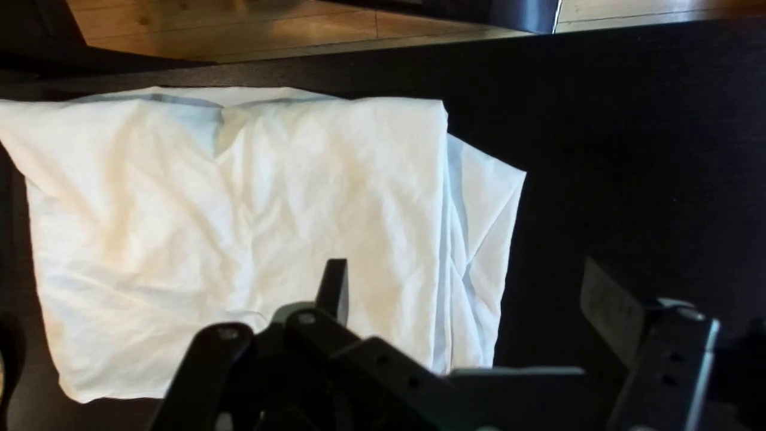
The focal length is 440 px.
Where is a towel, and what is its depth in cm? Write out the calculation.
Position in the image: (240, 239)
Edges: (33, 252), (515, 213)
Size in pixels = √((515 - 33)² + (252 - 213)²) = 484 px
True size ≈ 39.5 cm
Distance from the camera = focal length · true size / size in pixels = 440 · 39.5 / 484 = 35.9 cm
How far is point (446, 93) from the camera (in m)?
0.325
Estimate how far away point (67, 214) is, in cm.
35.9
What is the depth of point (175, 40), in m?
1.278
